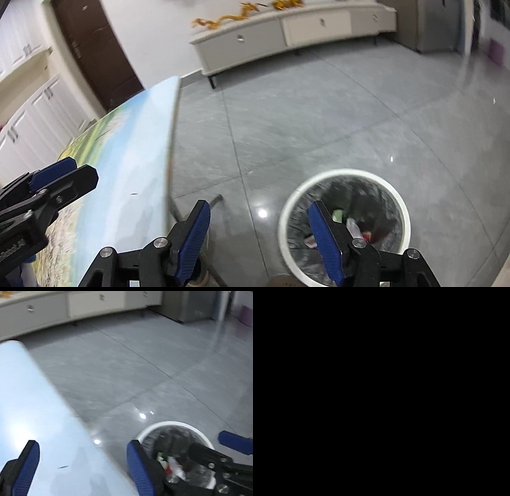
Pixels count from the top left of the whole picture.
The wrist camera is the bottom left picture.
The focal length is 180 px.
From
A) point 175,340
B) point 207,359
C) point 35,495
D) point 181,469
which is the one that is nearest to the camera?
point 35,495

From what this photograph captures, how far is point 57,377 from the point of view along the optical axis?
3.246 ft

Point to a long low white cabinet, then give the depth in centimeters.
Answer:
(74,305), 130.3 centimeters

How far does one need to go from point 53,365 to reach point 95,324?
2.454 ft

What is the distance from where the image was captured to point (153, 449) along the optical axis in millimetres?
482

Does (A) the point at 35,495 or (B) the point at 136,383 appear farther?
(B) the point at 136,383

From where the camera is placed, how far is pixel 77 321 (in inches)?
64.42

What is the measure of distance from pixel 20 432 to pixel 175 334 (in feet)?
5.645

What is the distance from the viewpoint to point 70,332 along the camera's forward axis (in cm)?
144.0

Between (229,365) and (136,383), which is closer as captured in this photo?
(136,383)

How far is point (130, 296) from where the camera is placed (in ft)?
5.358

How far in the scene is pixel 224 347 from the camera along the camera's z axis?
1.705m

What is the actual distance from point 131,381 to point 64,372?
39.5 centimetres

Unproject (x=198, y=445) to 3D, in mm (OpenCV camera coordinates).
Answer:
(76, 52, 174)

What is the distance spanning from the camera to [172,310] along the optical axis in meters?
1.922

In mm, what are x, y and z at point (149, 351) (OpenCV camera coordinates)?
(178, -315, 1347)

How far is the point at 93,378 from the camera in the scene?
1024 millimetres

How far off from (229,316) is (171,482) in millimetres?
3946
